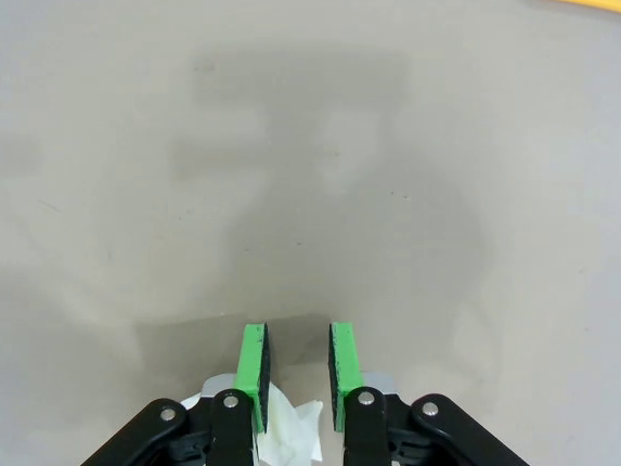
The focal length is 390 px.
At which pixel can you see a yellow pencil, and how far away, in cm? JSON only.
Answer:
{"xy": [589, 2], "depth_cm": 12.7}

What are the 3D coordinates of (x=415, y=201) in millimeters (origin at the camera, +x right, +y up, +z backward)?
(41, 12, -149)

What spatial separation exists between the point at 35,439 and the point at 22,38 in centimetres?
21.3

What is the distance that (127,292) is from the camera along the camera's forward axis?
0.492 feet

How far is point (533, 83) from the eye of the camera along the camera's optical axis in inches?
5.54

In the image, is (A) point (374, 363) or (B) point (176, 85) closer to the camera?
(B) point (176, 85)

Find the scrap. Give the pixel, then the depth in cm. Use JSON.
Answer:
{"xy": [292, 434], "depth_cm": 15.1}

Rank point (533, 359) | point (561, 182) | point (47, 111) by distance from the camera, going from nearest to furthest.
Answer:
point (47, 111), point (561, 182), point (533, 359)

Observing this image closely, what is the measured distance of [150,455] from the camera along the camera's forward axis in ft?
0.253

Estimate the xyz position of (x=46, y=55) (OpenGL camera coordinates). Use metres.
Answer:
(-0.108, 0.074, -0.124)

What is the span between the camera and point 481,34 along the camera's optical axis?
0.442 feet

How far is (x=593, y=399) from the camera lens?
18.7cm

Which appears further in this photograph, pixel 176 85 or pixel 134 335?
pixel 134 335

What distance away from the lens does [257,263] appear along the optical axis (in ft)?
0.495

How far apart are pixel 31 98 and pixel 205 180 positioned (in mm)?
86

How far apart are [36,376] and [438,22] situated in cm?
24.6

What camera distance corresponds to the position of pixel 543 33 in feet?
0.444

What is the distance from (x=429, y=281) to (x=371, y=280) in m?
0.025

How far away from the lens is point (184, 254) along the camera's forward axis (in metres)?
0.148
